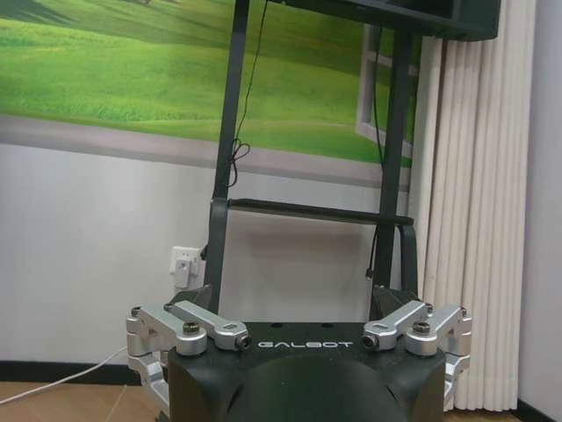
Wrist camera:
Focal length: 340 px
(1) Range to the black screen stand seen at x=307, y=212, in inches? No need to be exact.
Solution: About 33 in.
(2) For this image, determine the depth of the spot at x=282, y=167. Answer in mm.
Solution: About 1127 mm.
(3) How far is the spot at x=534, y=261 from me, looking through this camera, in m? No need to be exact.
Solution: About 1.09 m.
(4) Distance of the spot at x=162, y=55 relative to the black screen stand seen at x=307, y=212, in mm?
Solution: About 695 mm.
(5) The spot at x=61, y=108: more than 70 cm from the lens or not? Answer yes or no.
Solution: Yes.
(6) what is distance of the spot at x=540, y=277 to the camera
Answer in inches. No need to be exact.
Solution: About 42 in.
